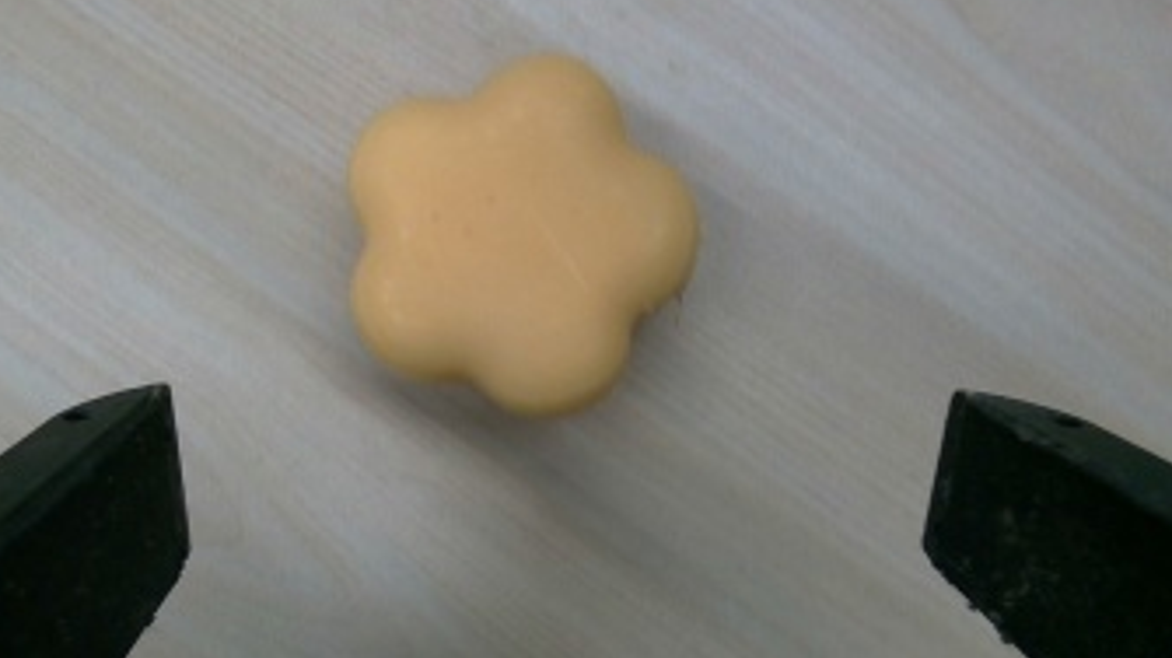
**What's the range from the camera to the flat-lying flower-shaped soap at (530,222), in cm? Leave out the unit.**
12.7

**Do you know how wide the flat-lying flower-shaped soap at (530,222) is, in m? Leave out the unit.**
0.055

